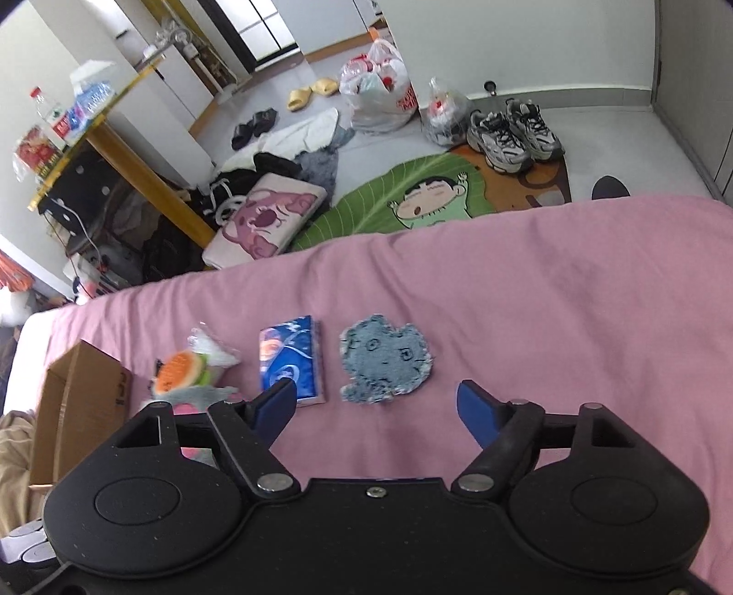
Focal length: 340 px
- estimated 3D distance, point (631,364) to point (534,194): 76.8 centimeters
- point (575,68) z distance from camera: 79.8 centimeters
- point (534,194)/point (354,101) farther from lens: point (354,101)
- point (206,429) depth estimate: 8.1 centimeters
